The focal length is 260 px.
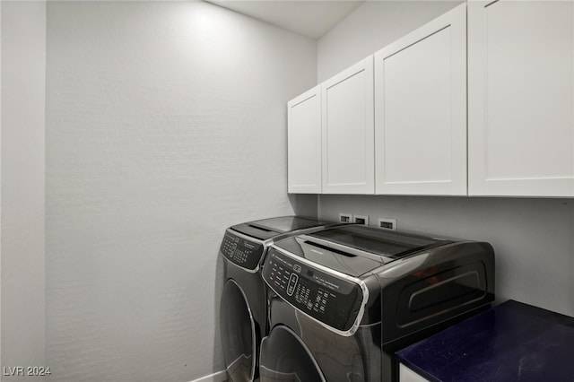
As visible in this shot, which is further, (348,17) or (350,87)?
(348,17)

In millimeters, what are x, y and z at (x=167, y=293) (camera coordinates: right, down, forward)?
(-780, 669, 1701)

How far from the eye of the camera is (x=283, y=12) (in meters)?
1.96

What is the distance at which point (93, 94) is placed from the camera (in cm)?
149

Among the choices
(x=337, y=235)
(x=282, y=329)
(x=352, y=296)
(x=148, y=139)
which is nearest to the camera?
(x=352, y=296)

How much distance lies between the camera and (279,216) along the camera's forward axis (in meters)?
2.14

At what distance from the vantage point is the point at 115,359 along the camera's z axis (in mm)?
1551

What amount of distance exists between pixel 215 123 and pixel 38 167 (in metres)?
0.99

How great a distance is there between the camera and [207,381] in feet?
5.98

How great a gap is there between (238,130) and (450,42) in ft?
4.52

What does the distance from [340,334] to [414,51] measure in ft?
3.91

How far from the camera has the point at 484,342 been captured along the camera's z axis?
0.85m

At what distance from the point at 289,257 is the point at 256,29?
6.00ft

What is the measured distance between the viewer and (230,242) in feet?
5.57

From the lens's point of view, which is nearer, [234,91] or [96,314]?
[96,314]

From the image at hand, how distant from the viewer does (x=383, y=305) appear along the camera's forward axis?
0.80 metres

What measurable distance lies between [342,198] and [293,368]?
4.20ft

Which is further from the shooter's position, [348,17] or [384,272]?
[348,17]

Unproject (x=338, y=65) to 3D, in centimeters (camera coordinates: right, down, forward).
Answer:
(42, -101, 211)

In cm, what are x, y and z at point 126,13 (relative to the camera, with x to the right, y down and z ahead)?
(-97, -107, 157)

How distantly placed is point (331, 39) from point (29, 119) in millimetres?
2062

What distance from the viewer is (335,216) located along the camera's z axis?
2.14 metres

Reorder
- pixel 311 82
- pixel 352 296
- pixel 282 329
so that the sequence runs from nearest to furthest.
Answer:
pixel 352 296
pixel 282 329
pixel 311 82
